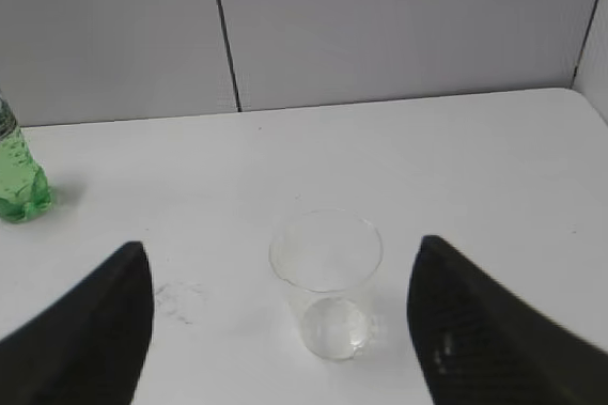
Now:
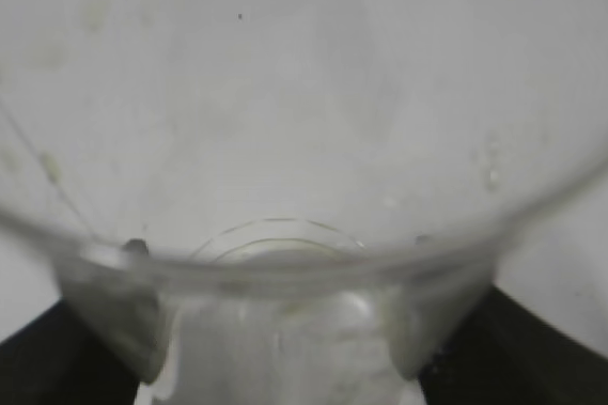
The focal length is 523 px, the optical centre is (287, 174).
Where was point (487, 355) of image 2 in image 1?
on the gripper
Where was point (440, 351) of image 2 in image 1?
on the gripper
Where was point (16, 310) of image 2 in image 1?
[229, 303]
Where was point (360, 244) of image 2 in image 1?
[340, 287]
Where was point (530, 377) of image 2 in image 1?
on the gripper
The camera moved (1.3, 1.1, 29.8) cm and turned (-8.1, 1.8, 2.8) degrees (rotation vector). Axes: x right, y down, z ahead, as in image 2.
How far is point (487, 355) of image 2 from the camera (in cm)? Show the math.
Same point in image 1: it moves with the camera, so can't triangulate
Estimated depth ≈ 7.9 cm
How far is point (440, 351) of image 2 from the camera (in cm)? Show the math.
Same point in image 1: it moves with the camera, so can't triangulate
Estimated depth ≈ 9.8 cm
